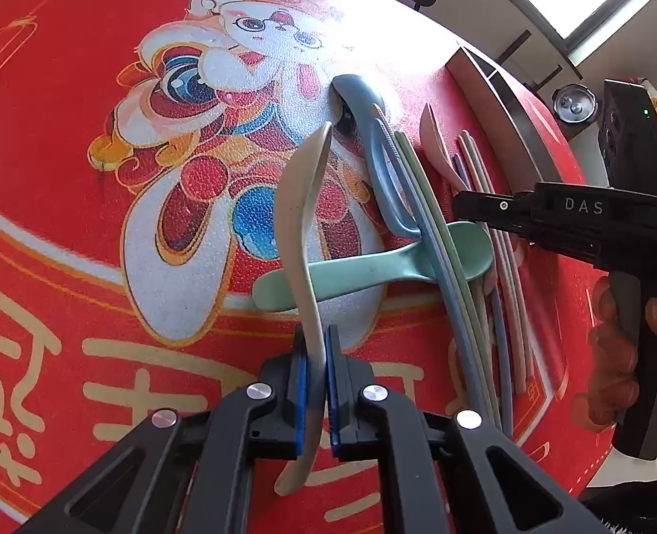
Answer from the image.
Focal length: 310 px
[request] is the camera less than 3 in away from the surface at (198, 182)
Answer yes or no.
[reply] No.
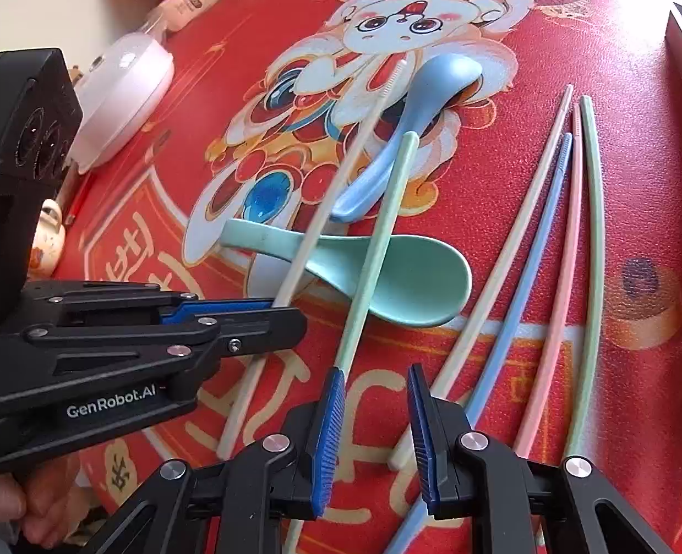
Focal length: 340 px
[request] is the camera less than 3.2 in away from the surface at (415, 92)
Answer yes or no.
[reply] No.
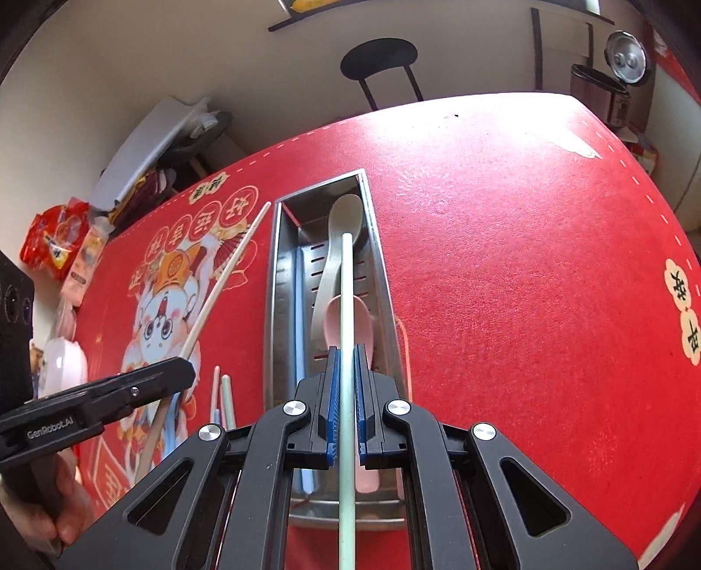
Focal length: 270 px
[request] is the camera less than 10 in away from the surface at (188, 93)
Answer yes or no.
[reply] No.
